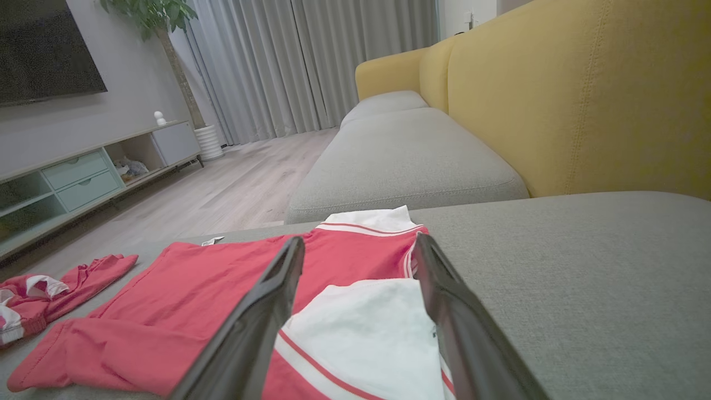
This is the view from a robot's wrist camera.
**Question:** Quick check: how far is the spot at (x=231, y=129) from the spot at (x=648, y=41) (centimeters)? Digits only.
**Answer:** 420.3

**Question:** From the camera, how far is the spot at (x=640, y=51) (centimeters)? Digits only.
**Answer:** 37.2

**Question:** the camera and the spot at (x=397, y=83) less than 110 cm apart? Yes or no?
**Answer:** No

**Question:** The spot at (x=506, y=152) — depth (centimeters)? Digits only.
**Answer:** 71.3

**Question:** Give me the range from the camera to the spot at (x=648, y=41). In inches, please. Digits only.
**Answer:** 14.3

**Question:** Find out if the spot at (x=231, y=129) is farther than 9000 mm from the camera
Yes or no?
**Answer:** No

